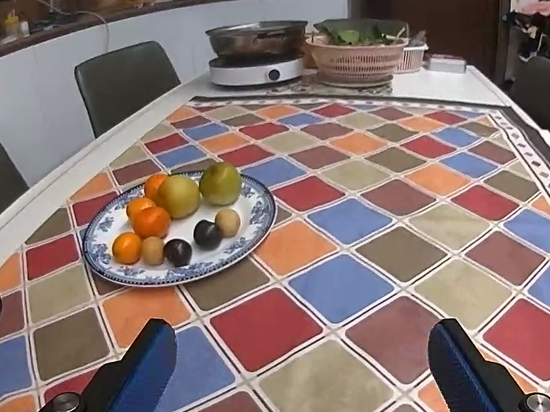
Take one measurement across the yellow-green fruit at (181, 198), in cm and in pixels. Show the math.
True size ≈ 4.9 cm
Opposite edges: (164, 179), (194, 212)
Size in pixels = √((194 - 164)² + (212 - 179)²) = 45 px
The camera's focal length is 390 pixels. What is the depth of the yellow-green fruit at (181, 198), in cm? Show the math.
Distance from the camera = focal length · true size / size in pixels = 390 · 4.9 / 45 = 42.5 cm
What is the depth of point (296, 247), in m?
0.377
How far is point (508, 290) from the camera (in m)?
0.309
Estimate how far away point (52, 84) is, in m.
1.053
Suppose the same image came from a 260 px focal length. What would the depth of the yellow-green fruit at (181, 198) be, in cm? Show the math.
Distance from the camera = focal length · true size / size in pixels = 260 · 4.9 / 45 = 28.3 cm
